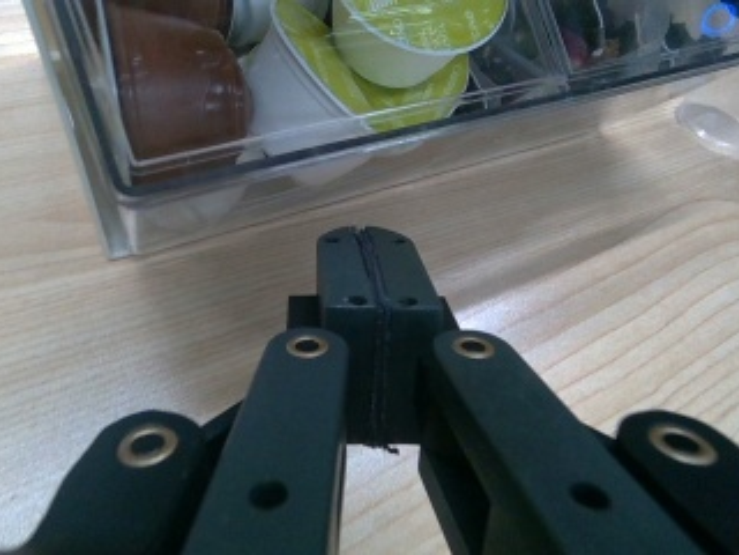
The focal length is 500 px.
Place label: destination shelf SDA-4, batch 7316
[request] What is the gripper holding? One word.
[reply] Nothing
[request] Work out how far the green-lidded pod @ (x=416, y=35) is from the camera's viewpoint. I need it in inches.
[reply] About 5.2in
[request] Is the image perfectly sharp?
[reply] No, the image looks somewhat soft and low in resolution.
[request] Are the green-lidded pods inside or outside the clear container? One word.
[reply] Inside
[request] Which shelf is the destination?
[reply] The destination is shelf SDA-4.
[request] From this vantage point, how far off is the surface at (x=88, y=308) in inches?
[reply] About 6.3in
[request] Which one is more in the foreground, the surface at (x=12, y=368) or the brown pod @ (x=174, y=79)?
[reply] The brown pod @ (x=174, y=79)
